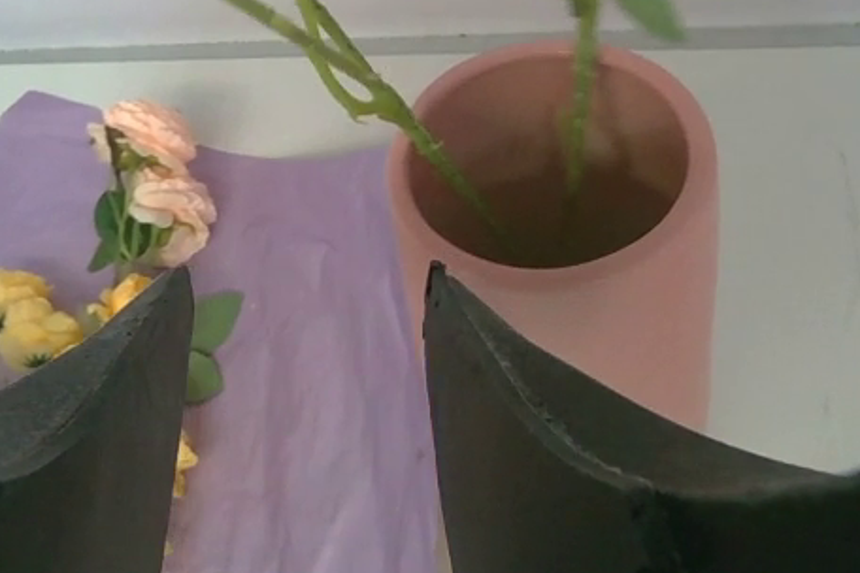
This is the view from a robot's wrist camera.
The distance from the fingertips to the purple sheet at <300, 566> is 316 mm.
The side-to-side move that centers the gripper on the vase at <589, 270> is 68 mm right.
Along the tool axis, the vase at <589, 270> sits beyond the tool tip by 29 mm.
